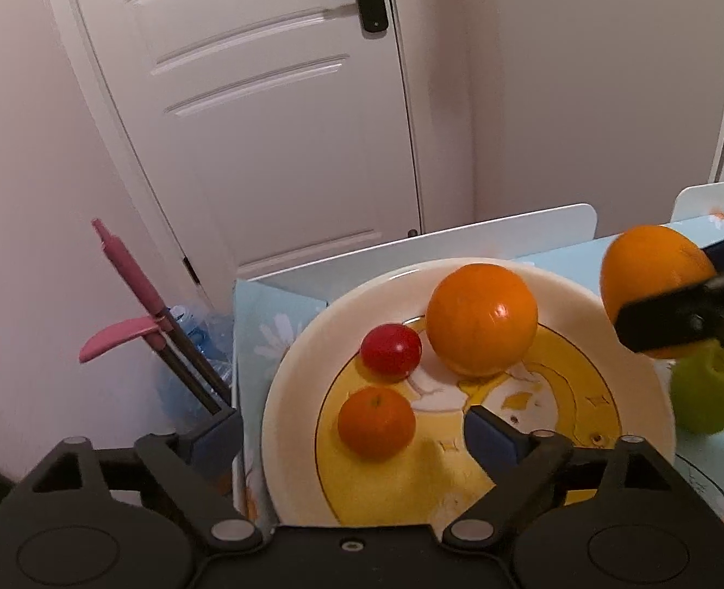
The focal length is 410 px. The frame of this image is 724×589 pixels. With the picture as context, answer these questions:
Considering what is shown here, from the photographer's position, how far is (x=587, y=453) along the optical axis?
8.4 cm

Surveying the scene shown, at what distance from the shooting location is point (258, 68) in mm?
901

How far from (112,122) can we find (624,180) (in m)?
1.175

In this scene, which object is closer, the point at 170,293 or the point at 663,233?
the point at 663,233

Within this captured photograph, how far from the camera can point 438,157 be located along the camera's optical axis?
3.832 feet

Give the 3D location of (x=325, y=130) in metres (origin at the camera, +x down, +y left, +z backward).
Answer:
(-0.450, 0.097, -1.053)

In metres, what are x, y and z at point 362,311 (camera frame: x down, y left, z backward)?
(0.010, 0.000, -0.239)

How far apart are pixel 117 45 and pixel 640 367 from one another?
1.172 metres

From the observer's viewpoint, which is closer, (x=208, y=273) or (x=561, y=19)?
(x=561, y=19)

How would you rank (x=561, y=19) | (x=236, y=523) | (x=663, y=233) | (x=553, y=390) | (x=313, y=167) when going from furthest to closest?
(x=313, y=167), (x=561, y=19), (x=553, y=390), (x=663, y=233), (x=236, y=523)

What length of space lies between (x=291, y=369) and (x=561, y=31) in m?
0.746

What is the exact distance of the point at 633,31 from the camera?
396 millimetres

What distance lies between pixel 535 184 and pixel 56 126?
1.121 metres

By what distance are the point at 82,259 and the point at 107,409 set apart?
13.03 inches

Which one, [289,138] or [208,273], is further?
[208,273]

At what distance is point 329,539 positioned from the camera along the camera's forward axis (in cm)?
5.8

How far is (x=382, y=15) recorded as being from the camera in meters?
0.848

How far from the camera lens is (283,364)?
0.209 metres

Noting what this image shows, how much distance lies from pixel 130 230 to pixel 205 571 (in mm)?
1159

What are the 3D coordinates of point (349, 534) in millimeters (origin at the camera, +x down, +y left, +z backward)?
(40, 2, -59)

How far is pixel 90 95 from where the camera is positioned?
79.8 centimetres

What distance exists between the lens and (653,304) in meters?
0.109

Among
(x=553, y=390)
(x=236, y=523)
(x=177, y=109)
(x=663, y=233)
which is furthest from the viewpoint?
(x=177, y=109)
